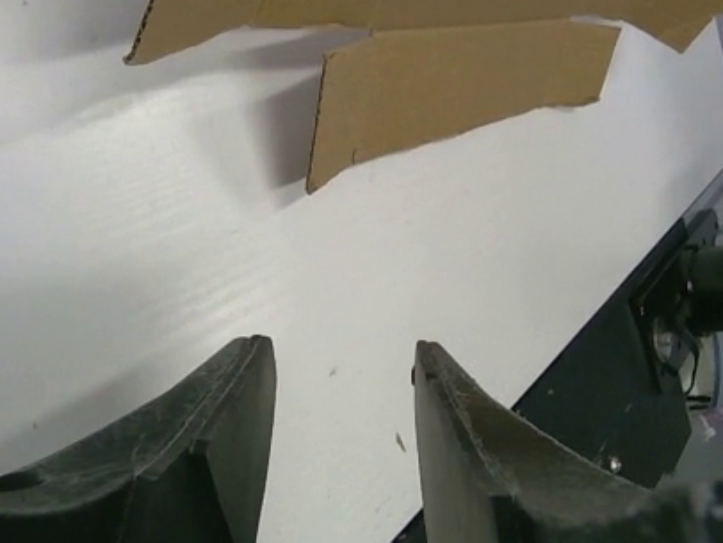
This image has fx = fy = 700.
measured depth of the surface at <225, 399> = 0.10 m
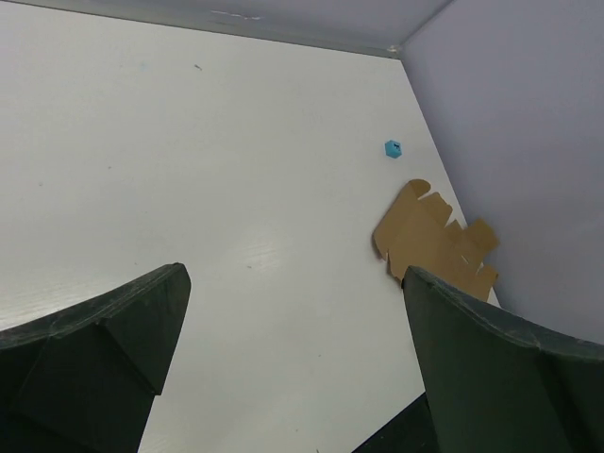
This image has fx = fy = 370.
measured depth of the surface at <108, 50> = 0.51 m
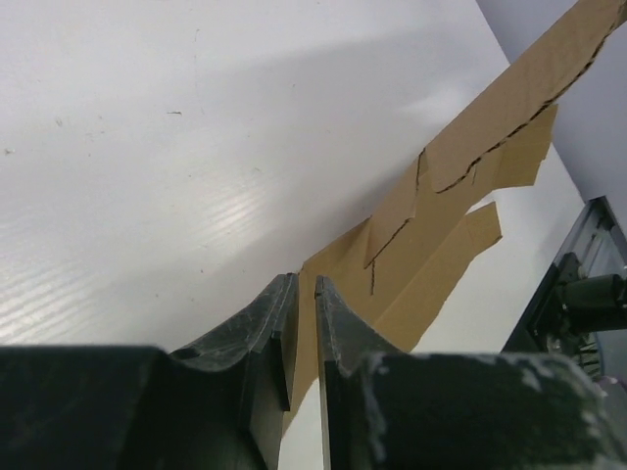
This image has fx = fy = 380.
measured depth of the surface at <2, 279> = 0.17 m
